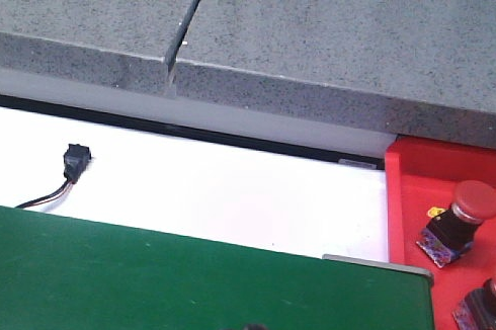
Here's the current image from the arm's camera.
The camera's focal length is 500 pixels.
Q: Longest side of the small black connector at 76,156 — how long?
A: 0.035 metres
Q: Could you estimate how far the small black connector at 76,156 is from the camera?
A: 0.475 metres
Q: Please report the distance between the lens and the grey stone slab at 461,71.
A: 0.465 metres
